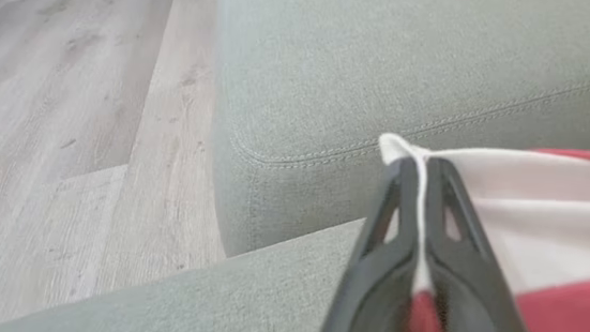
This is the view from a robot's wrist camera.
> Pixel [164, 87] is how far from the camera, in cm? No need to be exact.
144 cm
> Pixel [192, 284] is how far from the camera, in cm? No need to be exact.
32 cm
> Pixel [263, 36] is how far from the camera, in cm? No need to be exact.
64 cm
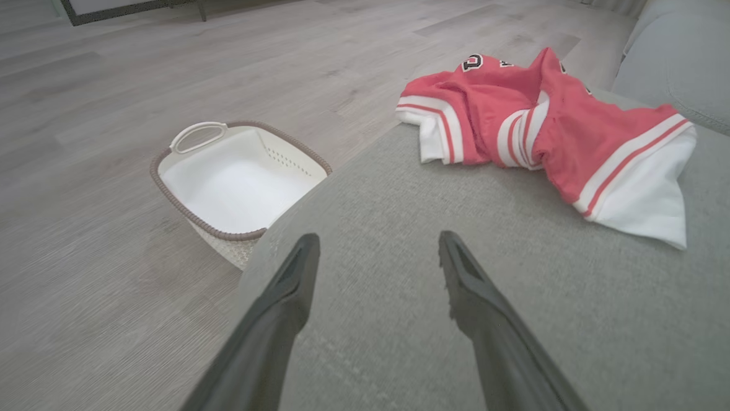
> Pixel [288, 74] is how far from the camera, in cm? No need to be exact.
118 cm
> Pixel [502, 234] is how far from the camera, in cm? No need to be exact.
19 cm
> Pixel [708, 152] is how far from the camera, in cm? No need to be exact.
26 cm
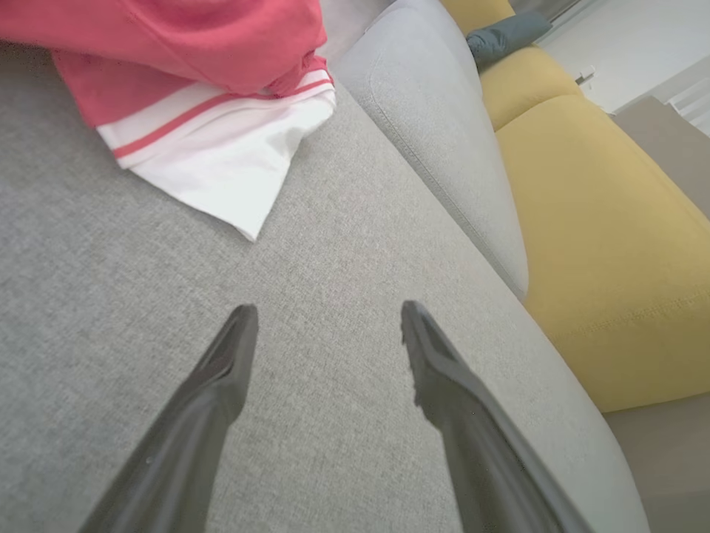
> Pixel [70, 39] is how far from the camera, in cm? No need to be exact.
11 cm
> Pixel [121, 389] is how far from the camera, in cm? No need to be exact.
11 cm
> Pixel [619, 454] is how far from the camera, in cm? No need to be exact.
60 cm
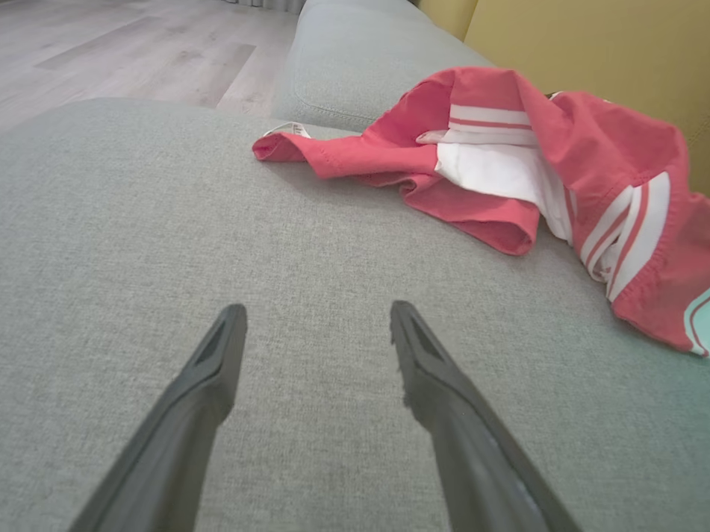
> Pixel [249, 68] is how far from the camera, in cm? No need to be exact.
175 cm
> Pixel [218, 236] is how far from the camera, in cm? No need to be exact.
21 cm
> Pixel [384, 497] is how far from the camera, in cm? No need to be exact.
14 cm
